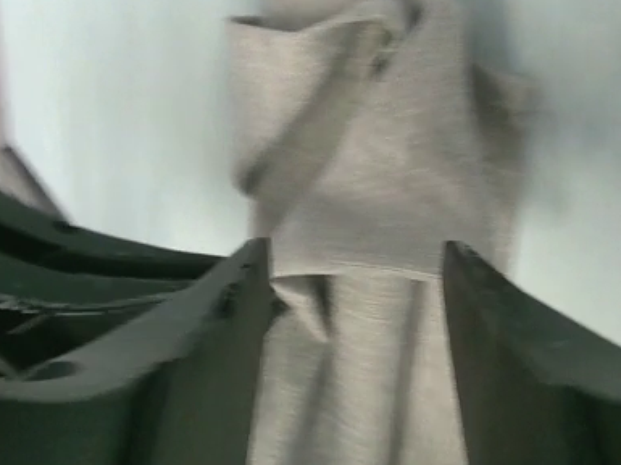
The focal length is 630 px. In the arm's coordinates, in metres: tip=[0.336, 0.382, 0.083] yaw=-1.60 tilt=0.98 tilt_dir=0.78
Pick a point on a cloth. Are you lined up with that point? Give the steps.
Cloth: at (379, 142)
Where the gripper would land if lowered vertically: (474, 195)
Error right in the image ≈ -0.025 m
Error up in the image ≈ 0.013 m
Image right, in the arm's axes = (cos(yaw), sin(yaw)) = (cos(-1.60), sin(-1.60)) = (-0.029, -1.000)
Image up, in the arm's axes = (-sin(yaw), cos(yaw)) = (1.000, -0.029)
Move = error right × image right + error up × image up = -0.025 × (-0.029, -1.000) + 0.013 × (1.000, -0.029) = (0.014, 0.025) m
Target = tip + move = (0.336, 0.382) + (0.014, 0.025) = (0.350, 0.407) m
Length of the move = √(0.014² + 0.025²) = 0.029 m
Lined up (within 0.02 m)? 0.029 ≥ 0.02, so no
